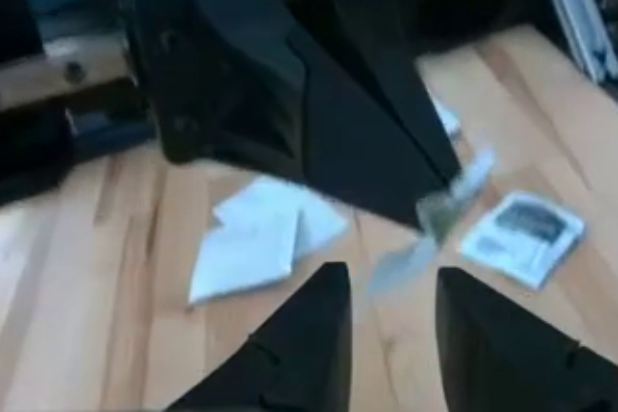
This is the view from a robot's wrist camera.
I need to point straight at the packet @ (436, 208). How much left/right, how much up/down? Use inches.
0.3 in right and 0.4 in up
What is the forward (approach-axis) distance from the jaw tips to the packet @ (436, 208)? Use inches.
0.5 in
